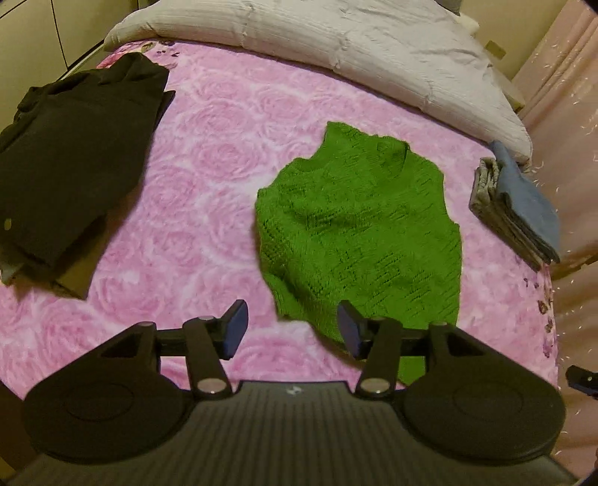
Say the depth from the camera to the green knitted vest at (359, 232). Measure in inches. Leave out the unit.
17.1
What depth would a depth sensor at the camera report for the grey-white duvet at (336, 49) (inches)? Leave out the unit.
24.2
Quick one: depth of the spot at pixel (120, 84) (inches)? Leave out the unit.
14.3
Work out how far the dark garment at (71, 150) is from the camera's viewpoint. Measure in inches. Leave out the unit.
10.7
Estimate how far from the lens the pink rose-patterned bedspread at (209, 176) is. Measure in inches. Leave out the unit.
17.4
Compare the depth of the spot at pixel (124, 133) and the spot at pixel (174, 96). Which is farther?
spot at pixel (174, 96)
